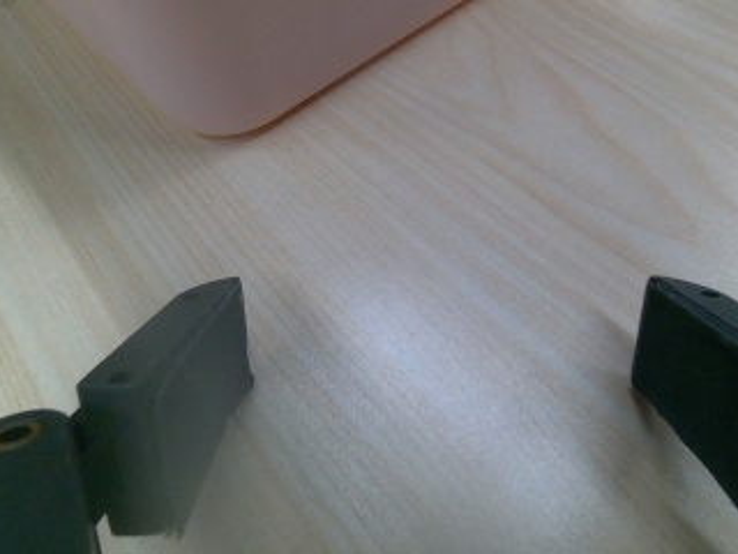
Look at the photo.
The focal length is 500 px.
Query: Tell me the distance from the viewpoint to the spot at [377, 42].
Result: 5.7 inches
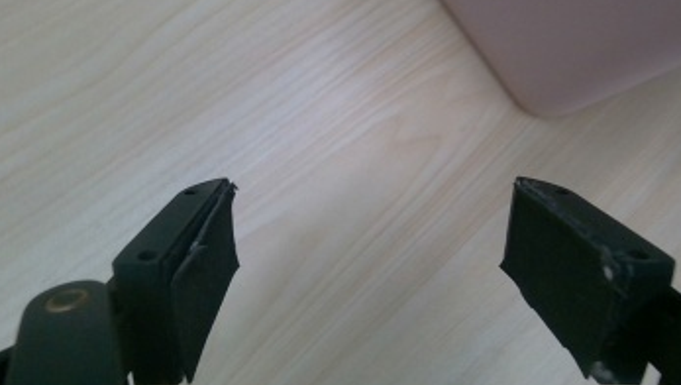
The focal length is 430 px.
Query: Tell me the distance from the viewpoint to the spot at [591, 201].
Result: 9.0 inches
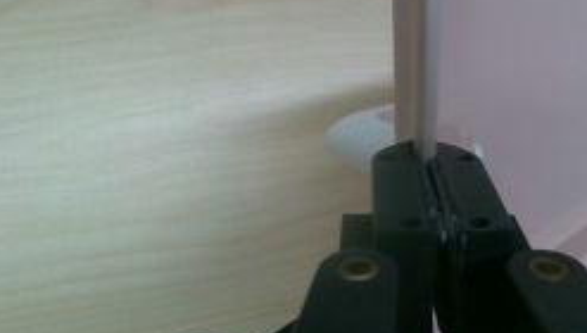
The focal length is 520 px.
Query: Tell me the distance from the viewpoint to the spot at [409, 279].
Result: 3.2 inches
